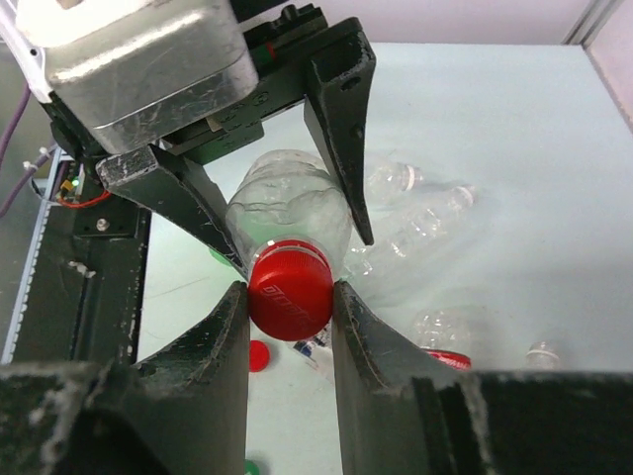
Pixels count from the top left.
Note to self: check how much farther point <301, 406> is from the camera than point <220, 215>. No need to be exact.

23 cm.

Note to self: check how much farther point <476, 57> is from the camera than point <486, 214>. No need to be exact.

15 cm.

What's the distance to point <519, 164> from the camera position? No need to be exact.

61 cm.

